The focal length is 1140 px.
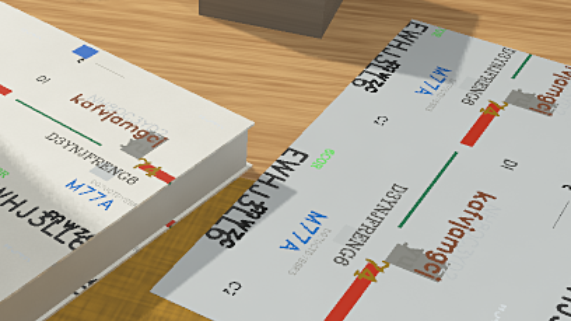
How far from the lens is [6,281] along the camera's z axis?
336 mm

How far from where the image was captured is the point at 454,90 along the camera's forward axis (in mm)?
471

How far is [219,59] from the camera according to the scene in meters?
0.482

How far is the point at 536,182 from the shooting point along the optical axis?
424 millimetres

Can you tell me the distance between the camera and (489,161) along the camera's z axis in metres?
0.433

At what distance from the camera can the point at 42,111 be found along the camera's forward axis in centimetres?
40.8

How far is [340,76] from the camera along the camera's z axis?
47.6 cm
